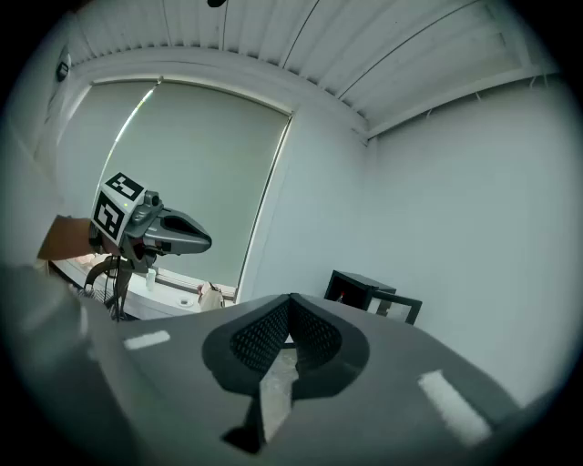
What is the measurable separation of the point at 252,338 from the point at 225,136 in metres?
1.60

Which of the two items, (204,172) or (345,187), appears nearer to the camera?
(204,172)

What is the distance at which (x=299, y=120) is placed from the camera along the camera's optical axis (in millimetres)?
1247

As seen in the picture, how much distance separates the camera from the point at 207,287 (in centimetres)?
114.3

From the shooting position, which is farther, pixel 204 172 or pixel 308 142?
pixel 308 142

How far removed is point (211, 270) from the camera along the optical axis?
1.17 m

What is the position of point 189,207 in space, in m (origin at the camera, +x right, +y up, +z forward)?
(-0.941, 0.217, 1.078)

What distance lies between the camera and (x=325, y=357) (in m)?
0.06

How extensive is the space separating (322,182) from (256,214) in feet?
2.45

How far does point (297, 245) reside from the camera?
129.2 centimetres

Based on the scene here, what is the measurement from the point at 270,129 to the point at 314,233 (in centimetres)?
120.9

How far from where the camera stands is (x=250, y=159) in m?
1.23

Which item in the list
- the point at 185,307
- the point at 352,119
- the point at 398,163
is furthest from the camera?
the point at 352,119

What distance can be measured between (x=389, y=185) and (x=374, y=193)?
19.1cm

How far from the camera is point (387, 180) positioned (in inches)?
50.65

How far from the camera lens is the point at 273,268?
122.4 centimetres

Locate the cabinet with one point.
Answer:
(363, 289)
